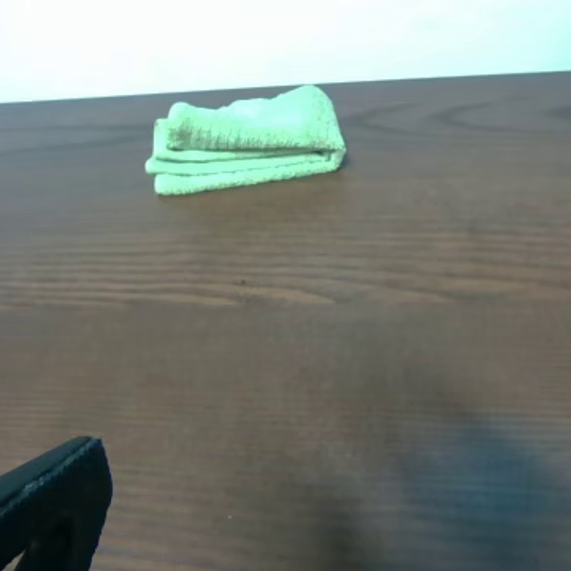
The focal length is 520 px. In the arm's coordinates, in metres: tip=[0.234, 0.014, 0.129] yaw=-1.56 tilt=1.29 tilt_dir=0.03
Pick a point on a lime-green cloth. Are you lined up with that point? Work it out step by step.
Lime-green cloth: at (257, 141)
Where the gripper would land if lowered straight down: below the image
Gap right in the image ~ -0.074 m
Gap up in the image ~ 0.340 m
Image right, in the arm's axes = (cos(yaw), sin(yaw)) = (cos(-1.56), sin(-1.56)) = (0.011, -1.000)
Image up, in the arm's axes = (-sin(yaw), cos(yaw)) = (1.000, 0.011)
Move = gap right * image right + gap up * image up = -0.074 * (0.011, -1.000) + 0.340 * (1.000, 0.011) = (0.339, 0.078) m
Goal = tip + move = (0.234, 0.014) + (0.339, 0.078) = (0.573, 0.092) m
Distance to move = sqrt(0.339**2 + 0.078**2) = 0.348 m
Lined up (within 0.02 m)? 0.348 >= 0.02, so no
